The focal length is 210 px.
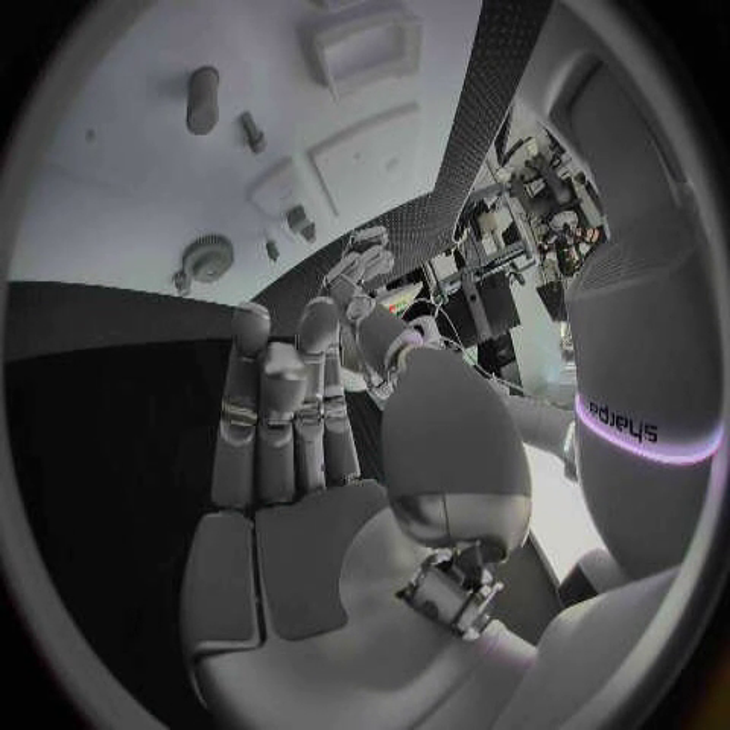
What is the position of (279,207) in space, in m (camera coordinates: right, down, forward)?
(-0.085, -0.133, 0.184)

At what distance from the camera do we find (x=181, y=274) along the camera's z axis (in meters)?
0.172

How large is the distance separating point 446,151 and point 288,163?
0.203 metres

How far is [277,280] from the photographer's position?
0.338 m

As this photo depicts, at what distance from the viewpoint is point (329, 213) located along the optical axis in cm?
23.6

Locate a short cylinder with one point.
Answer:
(203, 98)

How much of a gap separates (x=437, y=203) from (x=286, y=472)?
1.325ft

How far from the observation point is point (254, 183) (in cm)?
14.0

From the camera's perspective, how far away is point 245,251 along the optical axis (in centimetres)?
21.9

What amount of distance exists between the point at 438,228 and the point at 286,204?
15.05 inches

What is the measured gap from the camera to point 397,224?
13.67 inches

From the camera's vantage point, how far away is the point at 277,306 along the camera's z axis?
455 mm

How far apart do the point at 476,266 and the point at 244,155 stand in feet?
4.195

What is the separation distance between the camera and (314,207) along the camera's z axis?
0.213m

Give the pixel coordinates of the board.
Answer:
[108,168]

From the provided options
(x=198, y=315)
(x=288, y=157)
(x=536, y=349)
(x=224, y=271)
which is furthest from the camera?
(x=536, y=349)

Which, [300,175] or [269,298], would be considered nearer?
[300,175]

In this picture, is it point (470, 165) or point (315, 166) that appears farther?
point (470, 165)

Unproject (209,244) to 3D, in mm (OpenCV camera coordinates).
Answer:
(-153, -98, 162)
